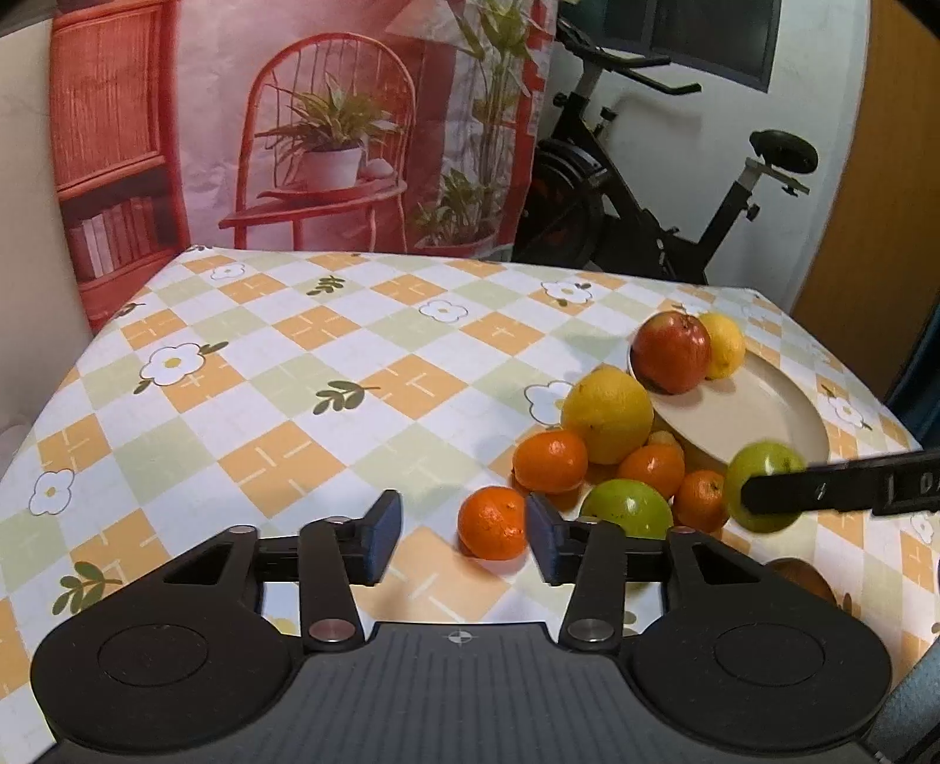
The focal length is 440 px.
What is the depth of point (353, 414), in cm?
27.1
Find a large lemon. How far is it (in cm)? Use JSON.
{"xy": [608, 409], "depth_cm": 23.2}
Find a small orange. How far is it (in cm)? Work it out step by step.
Pixel: (550, 462)
Opposite edges: (513, 461), (587, 461)
Span in pixels = 587 − 513 = 74 px
Real span ≈ 4.1 cm
Depth = focal length × real span / span in pixels = 440 × 4.1 / 74 = 24.4 cm
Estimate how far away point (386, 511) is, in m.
0.13
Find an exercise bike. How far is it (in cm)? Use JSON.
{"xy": [566, 229], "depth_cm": 133.8}
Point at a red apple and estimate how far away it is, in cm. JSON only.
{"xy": [670, 354], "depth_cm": 29.5}
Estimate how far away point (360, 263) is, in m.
0.46
